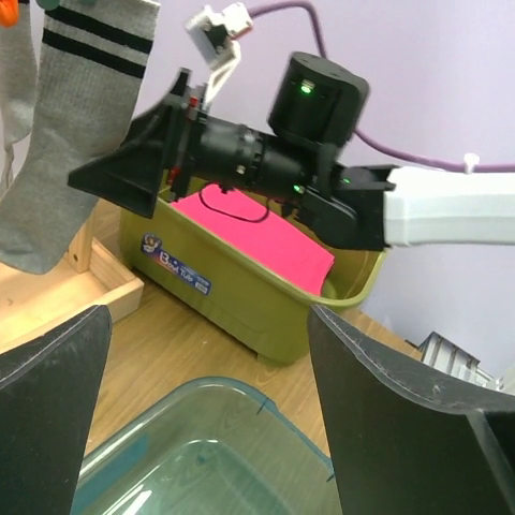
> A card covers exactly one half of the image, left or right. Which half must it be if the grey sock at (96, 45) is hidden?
Left
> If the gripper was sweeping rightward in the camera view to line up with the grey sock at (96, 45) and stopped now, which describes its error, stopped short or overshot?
Overshot
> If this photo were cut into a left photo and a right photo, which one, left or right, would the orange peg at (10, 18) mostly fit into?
Left
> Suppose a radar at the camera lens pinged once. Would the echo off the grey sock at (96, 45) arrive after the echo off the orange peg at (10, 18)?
Yes
